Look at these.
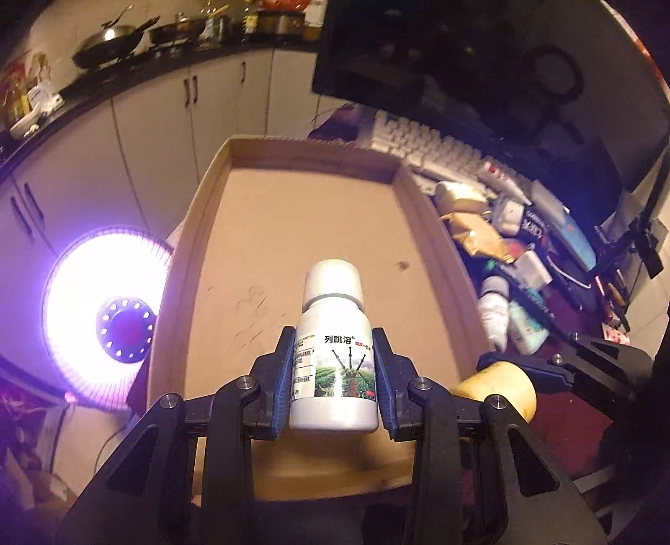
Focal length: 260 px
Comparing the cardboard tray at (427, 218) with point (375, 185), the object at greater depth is point (375, 185).
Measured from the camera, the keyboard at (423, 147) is 33.3cm away.
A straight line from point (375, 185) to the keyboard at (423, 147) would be 12.4cm long.
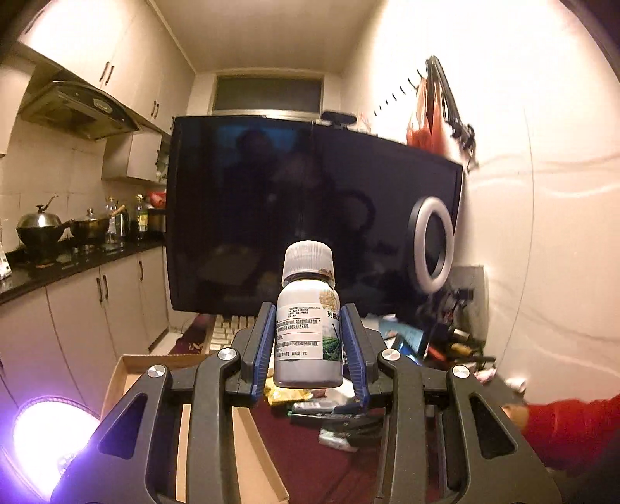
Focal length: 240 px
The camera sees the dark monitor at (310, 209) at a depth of 50.0cm.
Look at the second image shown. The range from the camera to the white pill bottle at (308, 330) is 10.1cm.
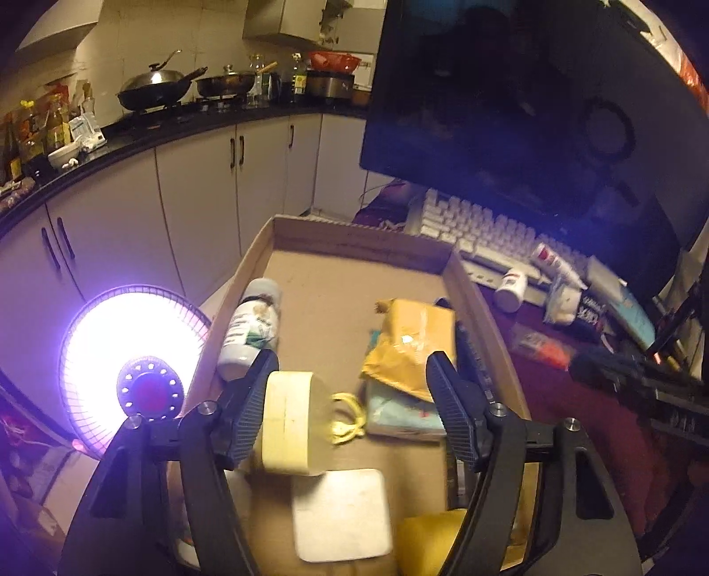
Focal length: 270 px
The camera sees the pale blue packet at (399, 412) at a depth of 14.2cm.
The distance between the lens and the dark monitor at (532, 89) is 23.1cm.
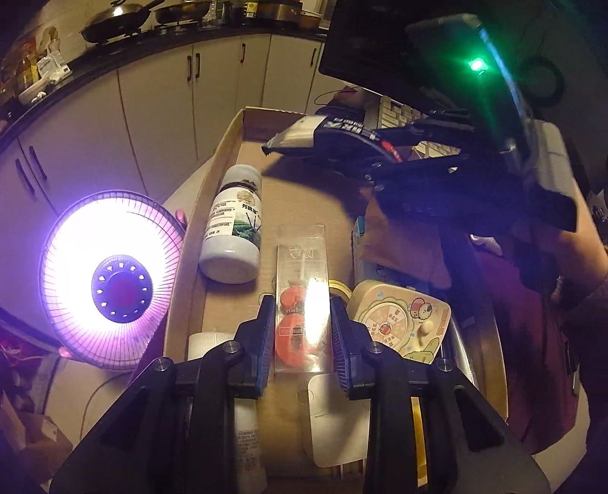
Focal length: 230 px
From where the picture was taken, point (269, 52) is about 116.1cm away.
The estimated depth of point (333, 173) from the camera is 22.4cm.
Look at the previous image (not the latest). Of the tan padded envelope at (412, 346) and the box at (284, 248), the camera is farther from the box.
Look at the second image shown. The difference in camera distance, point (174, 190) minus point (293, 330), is 33.4cm.
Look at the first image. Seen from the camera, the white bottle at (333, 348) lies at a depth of 9.1cm.
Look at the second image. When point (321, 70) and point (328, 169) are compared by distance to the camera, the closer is point (328, 169).
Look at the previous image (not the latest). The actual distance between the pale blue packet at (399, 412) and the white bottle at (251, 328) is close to 10.1cm.
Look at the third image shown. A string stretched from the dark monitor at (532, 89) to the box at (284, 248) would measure 39.5cm.
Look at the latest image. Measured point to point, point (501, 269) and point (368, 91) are 37.2cm apart.
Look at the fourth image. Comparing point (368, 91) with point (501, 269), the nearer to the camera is point (501, 269).
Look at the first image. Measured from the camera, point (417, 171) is 31.5cm away.
